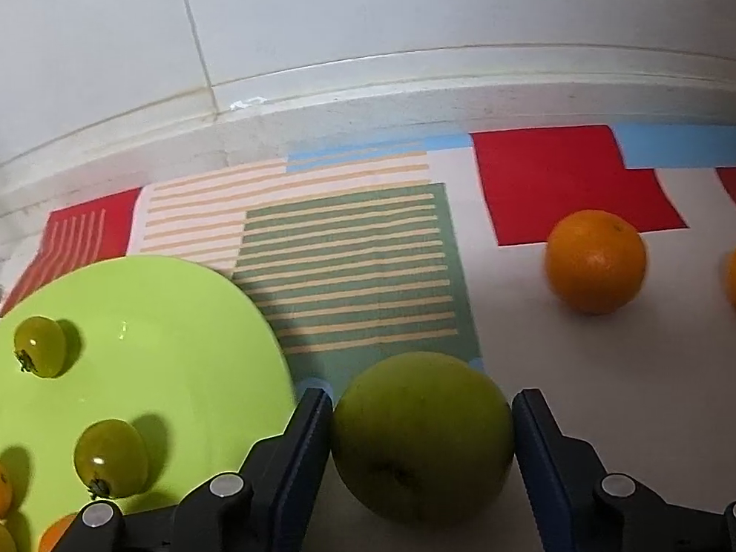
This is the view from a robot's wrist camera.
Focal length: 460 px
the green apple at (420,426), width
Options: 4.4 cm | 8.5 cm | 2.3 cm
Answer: 4.4 cm
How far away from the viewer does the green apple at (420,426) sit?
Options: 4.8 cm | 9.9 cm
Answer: 9.9 cm
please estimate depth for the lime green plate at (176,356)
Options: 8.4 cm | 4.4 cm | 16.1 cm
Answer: 16.1 cm
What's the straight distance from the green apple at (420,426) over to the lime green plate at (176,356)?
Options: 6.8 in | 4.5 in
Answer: 4.5 in
